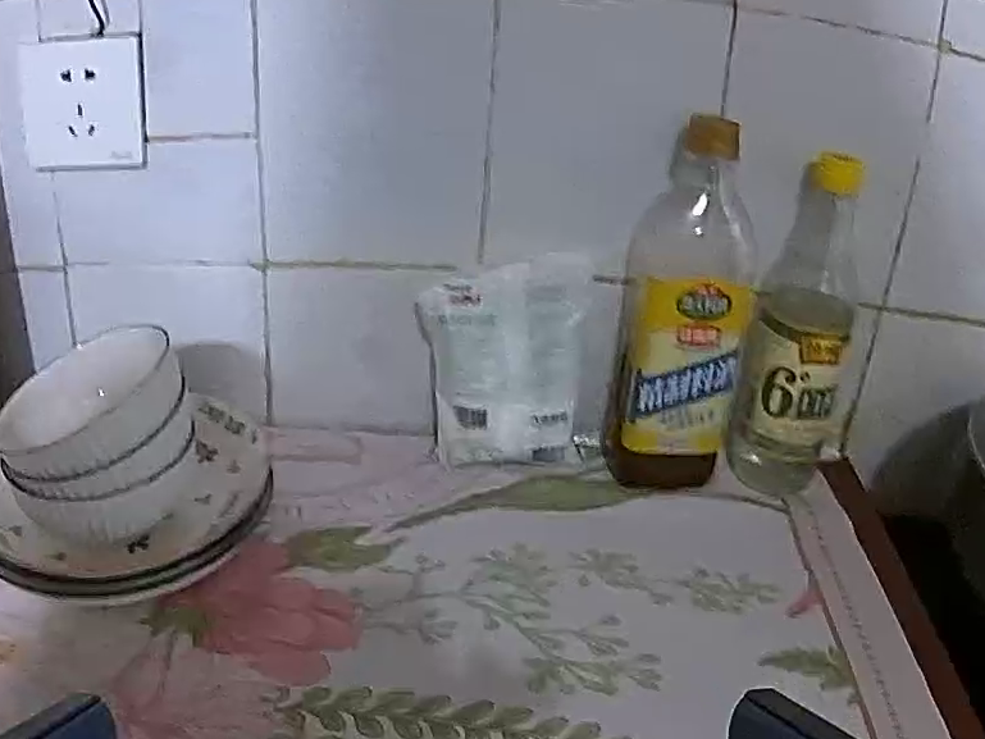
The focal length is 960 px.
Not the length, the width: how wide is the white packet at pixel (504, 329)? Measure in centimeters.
I'd say 10 cm.
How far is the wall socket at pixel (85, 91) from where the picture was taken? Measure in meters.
The camera is 0.58 m from the wall socket at pixel (85, 91).
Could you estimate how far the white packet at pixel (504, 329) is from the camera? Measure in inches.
25 in.
